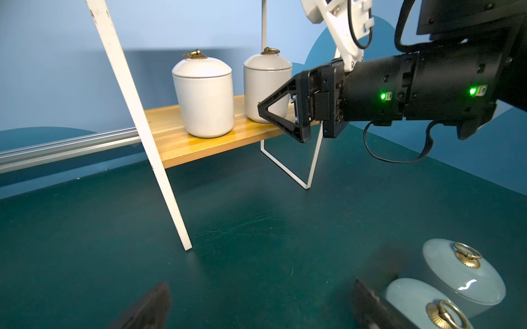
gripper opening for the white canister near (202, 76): 0.07 m
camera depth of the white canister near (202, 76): 0.21 m
